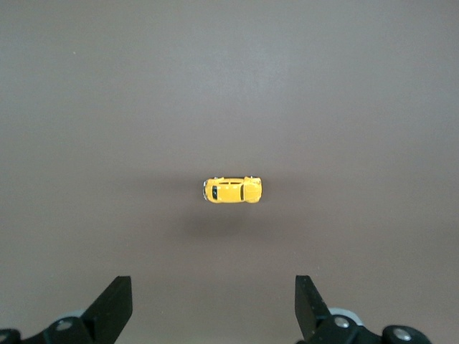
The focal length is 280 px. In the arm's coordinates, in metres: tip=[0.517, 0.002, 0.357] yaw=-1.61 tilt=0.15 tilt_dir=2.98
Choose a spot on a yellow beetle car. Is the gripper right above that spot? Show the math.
Yellow beetle car: pixel (234, 189)
Where the gripper would land: (229, 162)
Gap right in the picture ≈ 0.010 m
Gap up in the picture ≈ -0.043 m
Picture right, in the arm's axes = (cos(yaw), sin(yaw)) = (cos(-1.61), sin(-1.61)) = (-0.039, -0.999)
Picture up, in the arm's axes = (-sin(yaw), cos(yaw)) = (0.999, -0.039)
Move = gap right × picture right + gap up × picture up = 0.010 × (-0.039, -0.999) + (-0.043) × (0.999, -0.039) = (-0.043, -0.008) m
Goal = tip + move = (0.517, 0.002) + (-0.043, -0.008) = (0.474, -0.006) m
Distance to move = √((-0.043)² + (-0.008)²) = 0.044 m
Lined up (within 0.02 m)? 0.044 ≥ 0.02, so no
